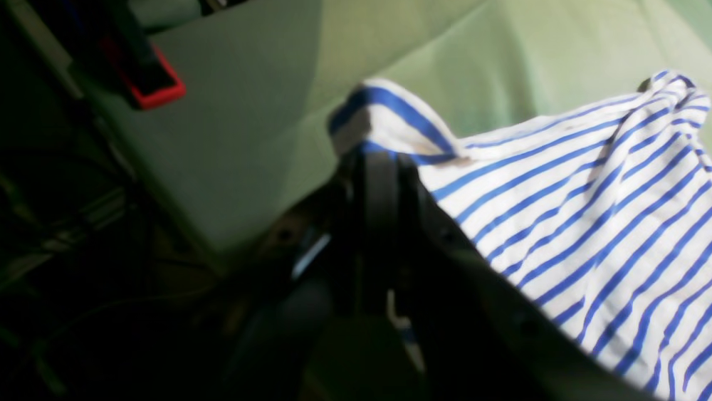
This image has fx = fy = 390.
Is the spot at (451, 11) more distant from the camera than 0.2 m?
Yes.

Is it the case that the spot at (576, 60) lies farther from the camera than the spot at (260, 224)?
Yes.

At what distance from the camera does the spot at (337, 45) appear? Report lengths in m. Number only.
0.306

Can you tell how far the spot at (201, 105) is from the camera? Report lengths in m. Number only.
0.251

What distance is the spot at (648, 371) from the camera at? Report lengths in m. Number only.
0.263

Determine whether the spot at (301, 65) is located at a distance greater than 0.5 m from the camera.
No.

